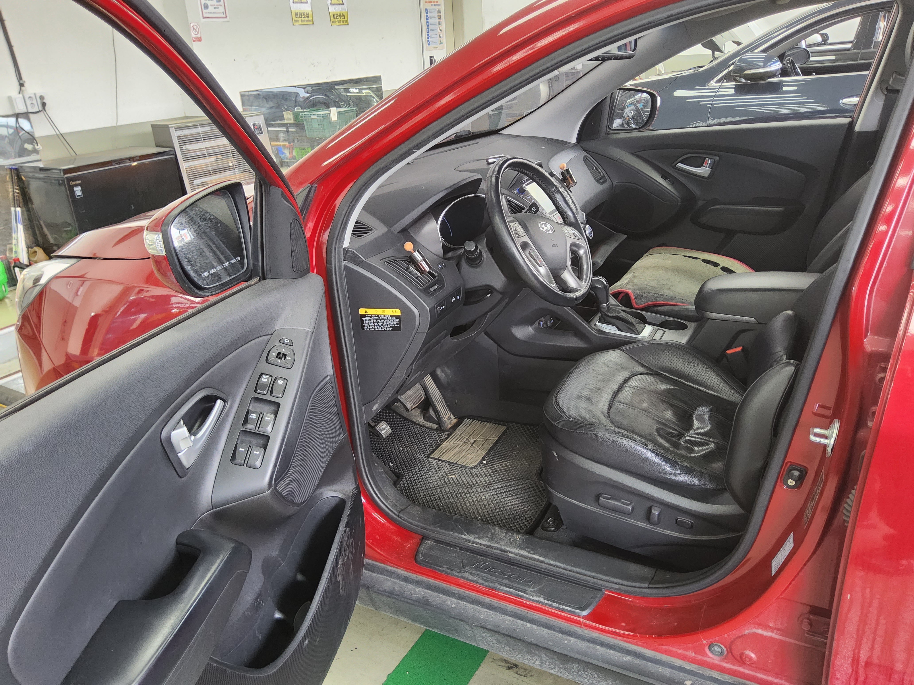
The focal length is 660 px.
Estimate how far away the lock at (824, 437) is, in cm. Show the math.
Endpoints: (837, 419), (826, 456)
Physical size ~ 5.5 cm
Size in pixels = sqrt((837 - 826)**2 + (456 - 419)**2) = 39 px
Distance from the camera = focal length * physical size / size in pixels = 660 * 5.5 / 39 = 93.1 cm
